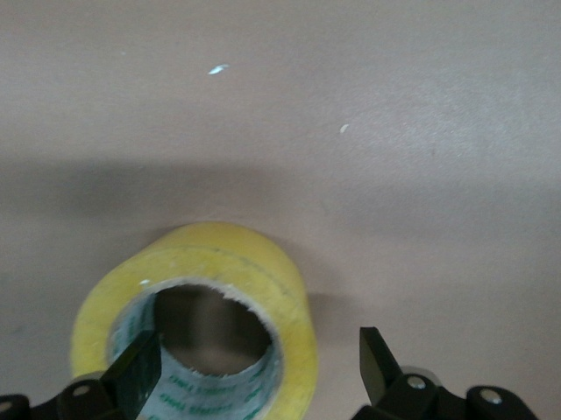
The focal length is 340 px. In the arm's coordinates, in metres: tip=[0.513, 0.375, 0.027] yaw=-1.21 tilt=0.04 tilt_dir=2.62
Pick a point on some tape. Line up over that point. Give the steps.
Tape: pixel (224, 257)
Spot straight below the gripper: (263, 313)
Gap right in the picture ≈ -0.011 m
Gap up in the picture ≈ 0.046 m
Picture right, in the arm's axes = (cos(yaw), sin(yaw)) = (cos(-1.21), sin(-1.21)) = (0.353, -0.936)
Picture up, in the arm's axes = (-sin(yaw), cos(yaw)) = (0.936, 0.353)
Move = gap right * picture right + gap up * picture up = -0.011 * (0.353, -0.936) + 0.046 * (0.936, 0.353) = (0.039, 0.027) m
Target = tip + move = (0.513, 0.375) + (0.039, 0.027) = (0.552, 0.402) m
Length of the move = sqrt(0.039^2 + 0.027^2) = 0.047 m
Lined up before the move (within 0.02 m)? 0.047 >= 0.02, so no
